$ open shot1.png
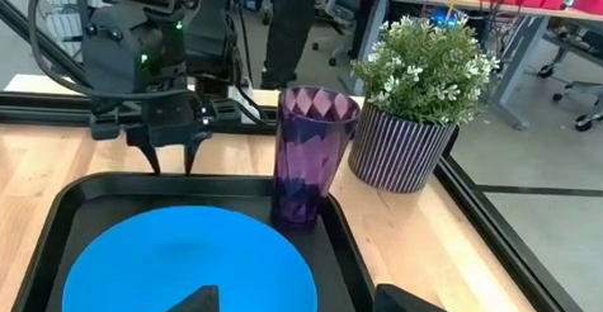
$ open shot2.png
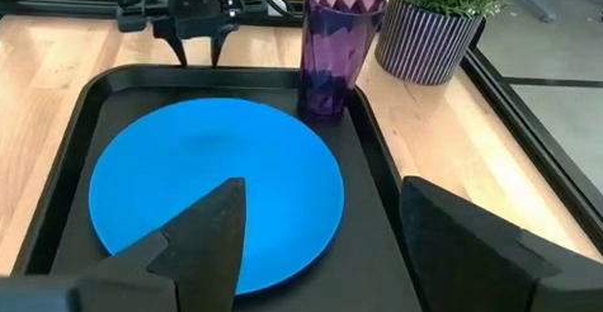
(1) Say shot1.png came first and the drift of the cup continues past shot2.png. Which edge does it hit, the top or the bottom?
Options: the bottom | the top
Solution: the top
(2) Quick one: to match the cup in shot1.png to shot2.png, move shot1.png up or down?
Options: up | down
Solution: up
